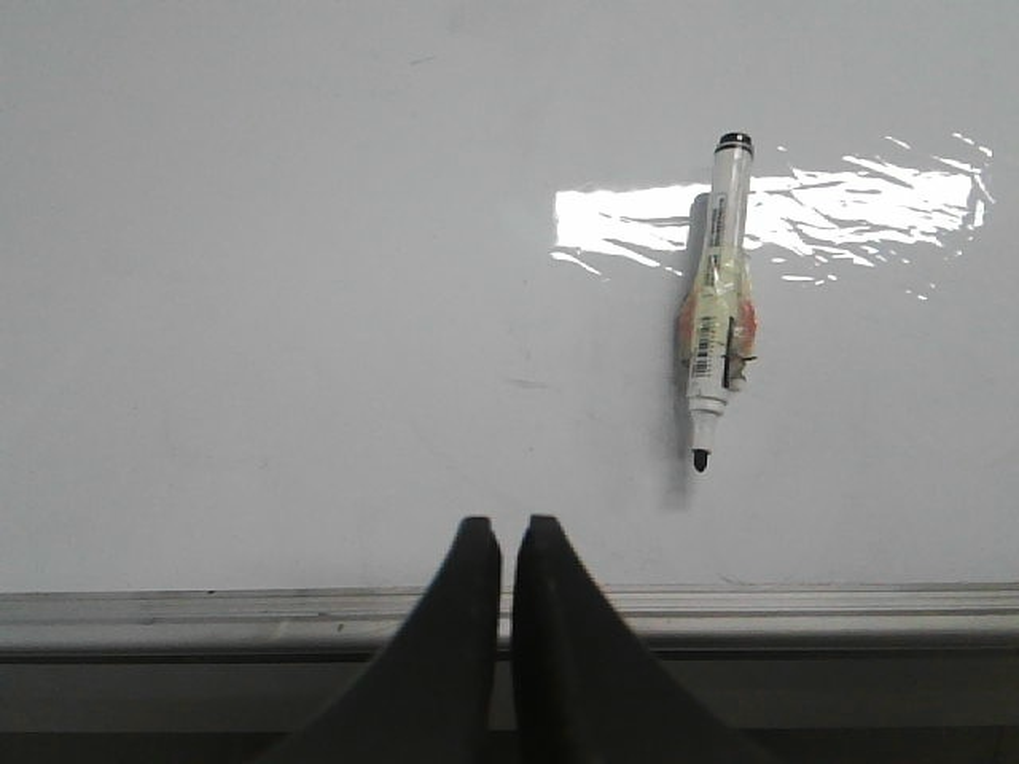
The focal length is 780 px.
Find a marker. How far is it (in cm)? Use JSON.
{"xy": [717, 304], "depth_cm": 29.4}
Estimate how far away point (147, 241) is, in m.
0.33
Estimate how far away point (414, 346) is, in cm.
31.6
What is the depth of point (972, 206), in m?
0.34
